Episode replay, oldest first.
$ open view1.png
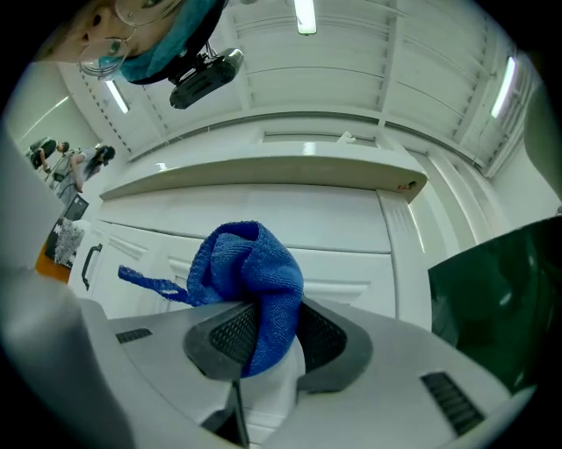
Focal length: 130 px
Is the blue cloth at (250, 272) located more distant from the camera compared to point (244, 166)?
No
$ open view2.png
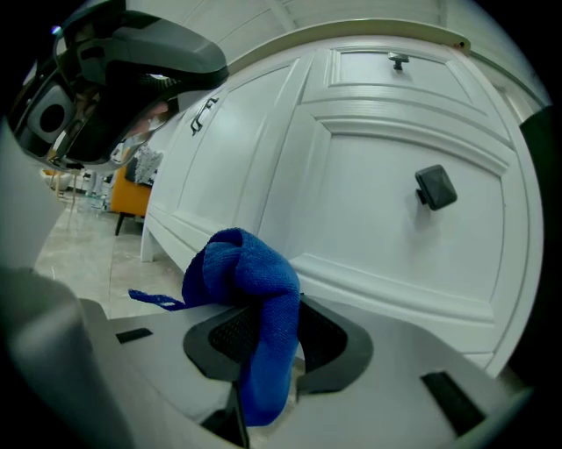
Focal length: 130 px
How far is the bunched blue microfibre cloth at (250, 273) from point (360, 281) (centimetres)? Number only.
8.2
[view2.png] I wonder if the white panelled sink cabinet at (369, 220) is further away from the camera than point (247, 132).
No
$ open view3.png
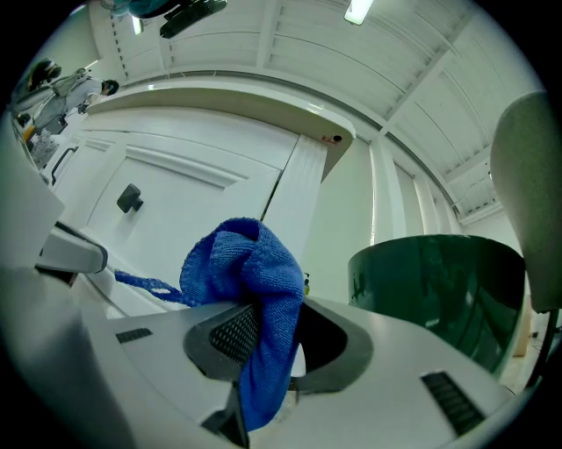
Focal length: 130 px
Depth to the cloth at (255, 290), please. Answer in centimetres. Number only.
7.7
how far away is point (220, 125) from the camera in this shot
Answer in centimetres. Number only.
16.8
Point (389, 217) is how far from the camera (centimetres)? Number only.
103.2
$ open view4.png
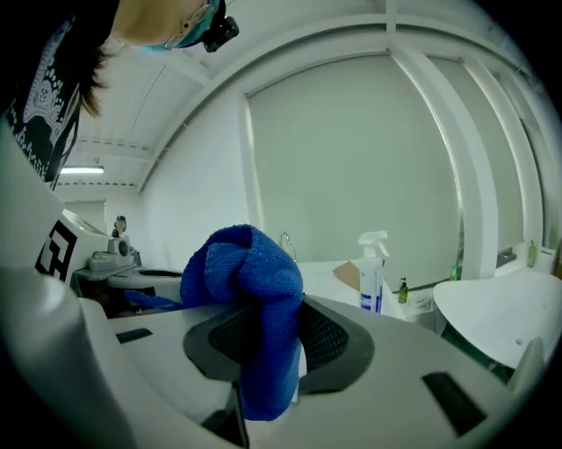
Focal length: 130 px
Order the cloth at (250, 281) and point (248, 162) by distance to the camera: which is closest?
cloth at (250, 281)
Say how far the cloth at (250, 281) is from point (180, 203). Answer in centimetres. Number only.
171.3
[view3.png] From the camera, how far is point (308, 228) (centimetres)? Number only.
14.3
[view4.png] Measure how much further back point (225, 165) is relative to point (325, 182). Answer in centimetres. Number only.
20.0
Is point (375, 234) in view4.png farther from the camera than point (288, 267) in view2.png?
Yes
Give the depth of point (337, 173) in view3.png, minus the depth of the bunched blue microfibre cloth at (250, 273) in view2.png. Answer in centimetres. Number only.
116.8
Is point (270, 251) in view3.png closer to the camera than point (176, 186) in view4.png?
Yes
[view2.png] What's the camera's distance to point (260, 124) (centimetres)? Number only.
16.4
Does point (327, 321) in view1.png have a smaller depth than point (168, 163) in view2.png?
Yes
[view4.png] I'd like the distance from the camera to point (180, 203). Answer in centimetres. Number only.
129.5
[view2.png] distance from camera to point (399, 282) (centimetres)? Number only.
7.8
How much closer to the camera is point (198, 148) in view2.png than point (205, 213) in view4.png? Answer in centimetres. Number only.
87.9
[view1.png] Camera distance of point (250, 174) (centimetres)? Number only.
17.9
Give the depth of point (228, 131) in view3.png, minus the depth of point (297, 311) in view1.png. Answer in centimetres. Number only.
7.7
